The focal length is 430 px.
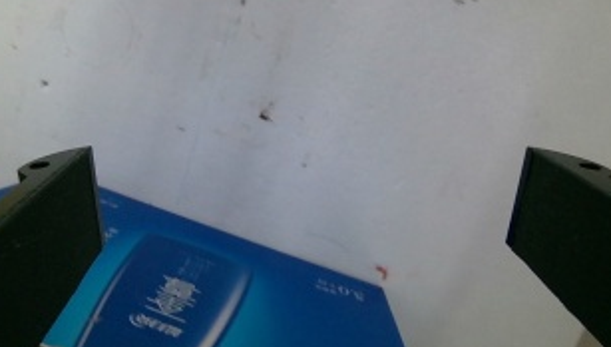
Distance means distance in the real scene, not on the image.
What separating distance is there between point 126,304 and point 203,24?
17.8 centimetres

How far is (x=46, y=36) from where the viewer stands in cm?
27.5

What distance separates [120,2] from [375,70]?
0.174 meters

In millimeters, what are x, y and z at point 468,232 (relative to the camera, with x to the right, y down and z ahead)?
(110, 40, 307)

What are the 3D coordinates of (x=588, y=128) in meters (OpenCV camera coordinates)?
(0.183, -0.030, 0.295)

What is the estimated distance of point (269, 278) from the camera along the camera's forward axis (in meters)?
0.264

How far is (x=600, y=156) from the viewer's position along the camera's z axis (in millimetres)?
299

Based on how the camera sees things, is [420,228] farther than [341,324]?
Yes

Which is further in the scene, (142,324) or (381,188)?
(381,188)

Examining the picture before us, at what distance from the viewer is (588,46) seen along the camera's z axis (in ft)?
0.934

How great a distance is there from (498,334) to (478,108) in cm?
16.0

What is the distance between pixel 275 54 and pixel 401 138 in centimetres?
10.0

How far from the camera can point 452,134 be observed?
29.4 centimetres

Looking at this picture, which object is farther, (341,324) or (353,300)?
(353,300)

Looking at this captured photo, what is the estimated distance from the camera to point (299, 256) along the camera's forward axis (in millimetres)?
308

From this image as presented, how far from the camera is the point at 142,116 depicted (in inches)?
11.28

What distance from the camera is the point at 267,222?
30.3 centimetres

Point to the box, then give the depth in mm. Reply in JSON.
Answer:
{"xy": [243, 312], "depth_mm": 222}
